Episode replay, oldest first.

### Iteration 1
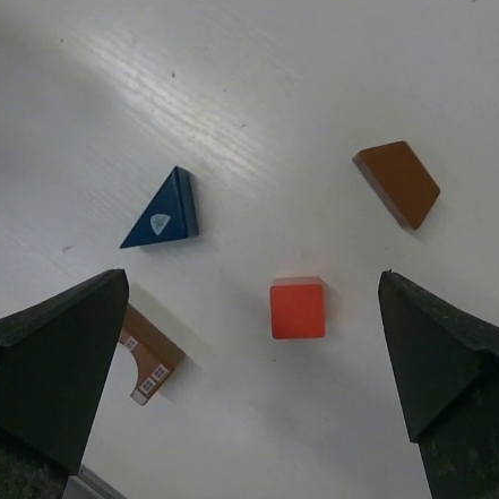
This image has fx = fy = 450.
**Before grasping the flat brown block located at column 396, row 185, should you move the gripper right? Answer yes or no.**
Yes.


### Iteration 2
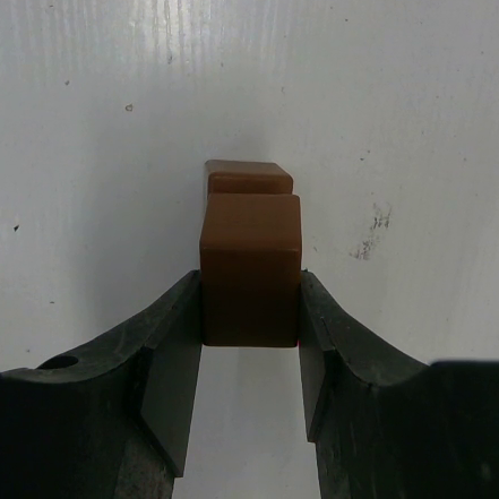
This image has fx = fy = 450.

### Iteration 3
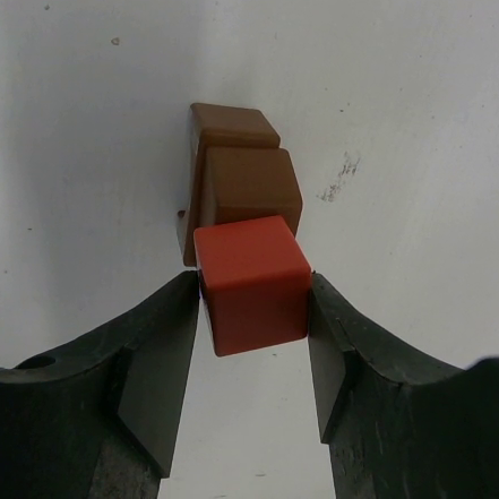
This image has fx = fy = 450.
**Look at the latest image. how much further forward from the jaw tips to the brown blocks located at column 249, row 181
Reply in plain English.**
Looks like 24 mm.

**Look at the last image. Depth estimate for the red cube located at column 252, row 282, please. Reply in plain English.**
The red cube located at column 252, row 282 sits about 120 mm away.

